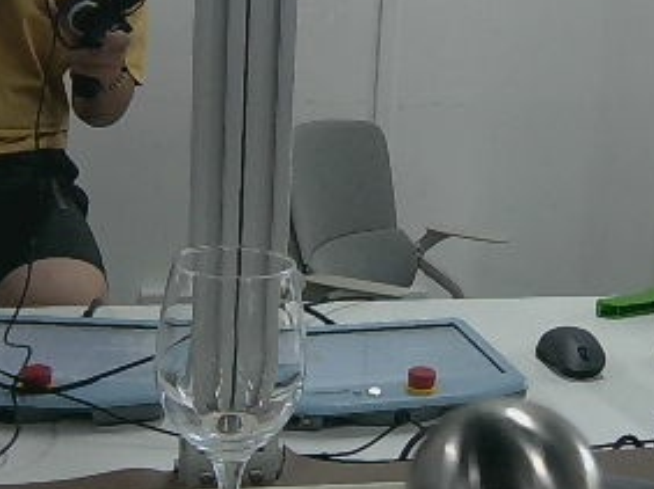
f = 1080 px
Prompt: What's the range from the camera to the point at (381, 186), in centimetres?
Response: 240.8 centimetres

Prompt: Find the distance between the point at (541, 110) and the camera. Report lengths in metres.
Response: 2.812 metres

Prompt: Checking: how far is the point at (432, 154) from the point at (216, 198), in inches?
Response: 84.8 inches

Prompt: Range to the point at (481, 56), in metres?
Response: 2.754 metres

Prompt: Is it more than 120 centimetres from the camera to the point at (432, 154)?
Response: yes

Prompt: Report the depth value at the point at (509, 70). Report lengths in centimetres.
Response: 277.3 centimetres

